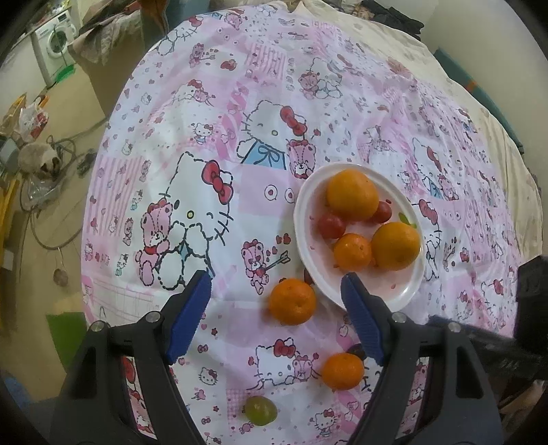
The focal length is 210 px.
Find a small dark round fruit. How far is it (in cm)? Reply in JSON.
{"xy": [332, 226], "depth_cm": 22.2}
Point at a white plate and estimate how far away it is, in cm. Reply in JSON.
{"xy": [396, 288], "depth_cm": 22.4}
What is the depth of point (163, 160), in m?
0.206
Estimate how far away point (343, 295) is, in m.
0.112
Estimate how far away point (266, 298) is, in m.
0.197
